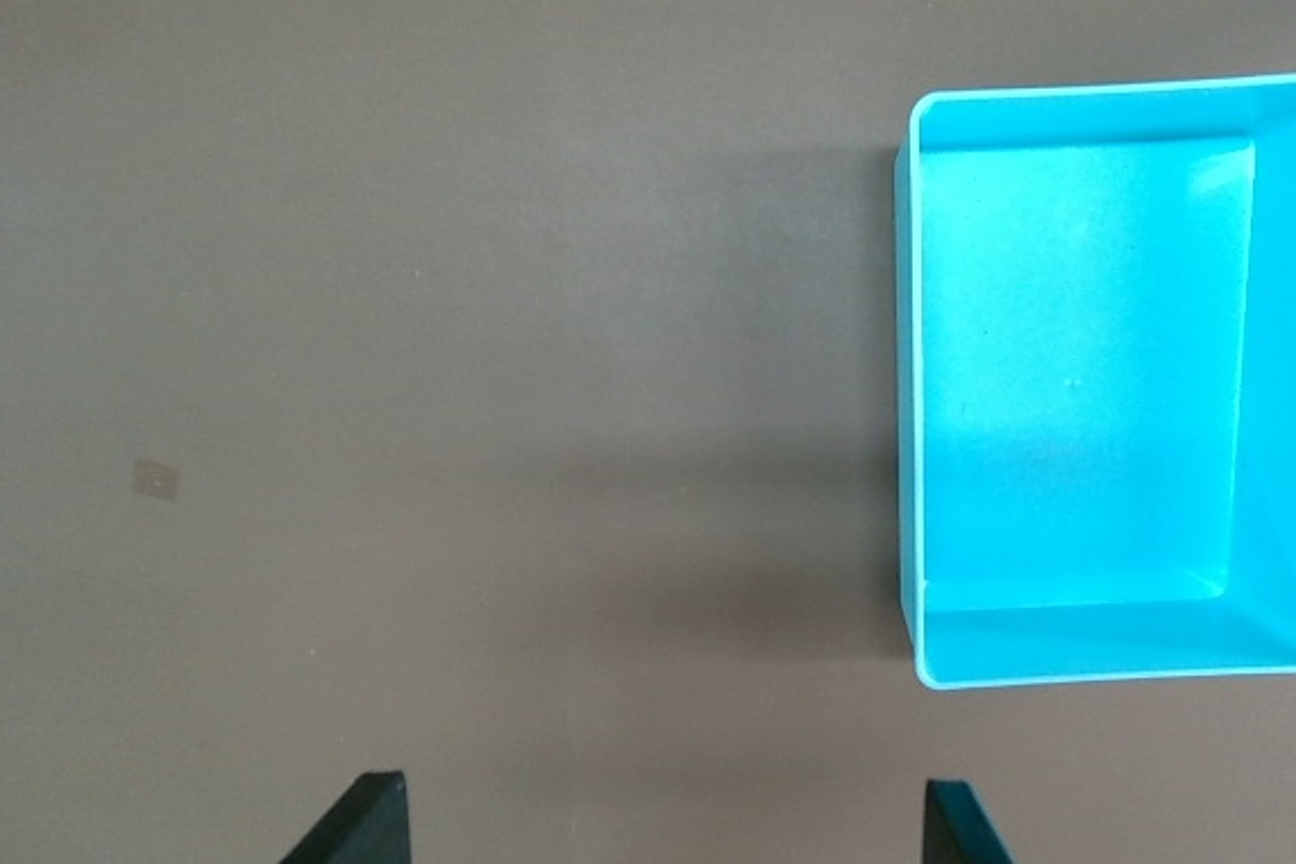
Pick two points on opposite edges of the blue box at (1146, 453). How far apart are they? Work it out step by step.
True span: about 32.2 cm
Edges: (1143, 84), (1148, 674)
Apparent span = sqrt((1148 - 1143)^2 + (674 - 84)^2) = 590 px
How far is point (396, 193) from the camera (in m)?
0.55
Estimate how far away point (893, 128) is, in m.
0.54
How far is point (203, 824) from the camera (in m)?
0.63
